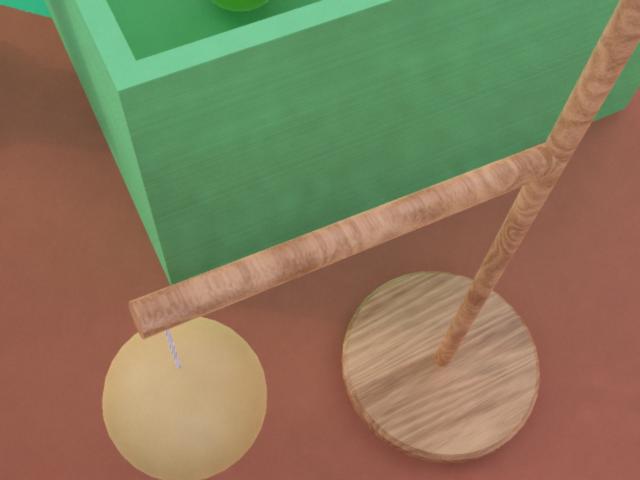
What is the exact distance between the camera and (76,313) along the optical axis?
20.89 inches

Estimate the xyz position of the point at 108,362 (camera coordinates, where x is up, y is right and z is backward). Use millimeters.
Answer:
(-82, -142, -515)

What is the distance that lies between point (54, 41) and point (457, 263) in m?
0.382

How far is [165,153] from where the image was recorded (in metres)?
0.403

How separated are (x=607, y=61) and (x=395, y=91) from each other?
21.4 centimetres

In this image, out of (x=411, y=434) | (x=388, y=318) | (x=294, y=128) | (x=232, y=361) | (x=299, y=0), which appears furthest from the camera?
(x=299, y=0)

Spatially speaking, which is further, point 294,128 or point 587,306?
point 587,306

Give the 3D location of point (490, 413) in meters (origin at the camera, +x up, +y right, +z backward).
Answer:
(-0.112, 0.110, -0.497)

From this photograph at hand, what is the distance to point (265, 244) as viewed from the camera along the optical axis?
1.786ft

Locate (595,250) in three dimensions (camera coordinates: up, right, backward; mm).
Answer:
(-8, 206, -575)

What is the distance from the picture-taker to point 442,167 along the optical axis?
57.4cm

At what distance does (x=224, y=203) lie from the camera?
1.550 feet

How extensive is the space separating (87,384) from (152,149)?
193 millimetres

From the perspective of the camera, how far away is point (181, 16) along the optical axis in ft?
2.173

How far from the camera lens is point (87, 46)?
413 mm

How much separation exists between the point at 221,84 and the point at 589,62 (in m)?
0.184

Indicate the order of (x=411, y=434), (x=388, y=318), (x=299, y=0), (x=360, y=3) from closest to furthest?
(x=360, y=3)
(x=411, y=434)
(x=388, y=318)
(x=299, y=0)

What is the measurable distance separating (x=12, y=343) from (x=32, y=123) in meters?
0.184

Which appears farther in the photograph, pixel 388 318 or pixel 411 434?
pixel 388 318

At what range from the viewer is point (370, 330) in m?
0.521

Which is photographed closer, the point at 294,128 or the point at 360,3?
the point at 360,3

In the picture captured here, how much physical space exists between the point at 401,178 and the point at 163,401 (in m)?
0.315

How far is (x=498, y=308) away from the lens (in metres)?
0.533
